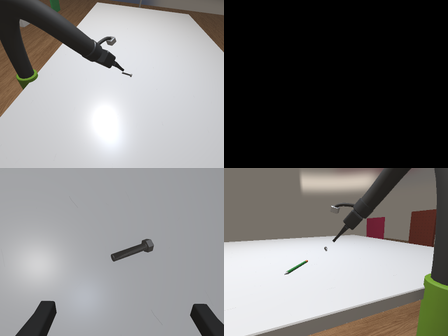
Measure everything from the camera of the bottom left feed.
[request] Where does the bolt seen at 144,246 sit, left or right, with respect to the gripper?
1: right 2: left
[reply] 1
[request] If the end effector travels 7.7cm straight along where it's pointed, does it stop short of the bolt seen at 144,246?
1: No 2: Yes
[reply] 2
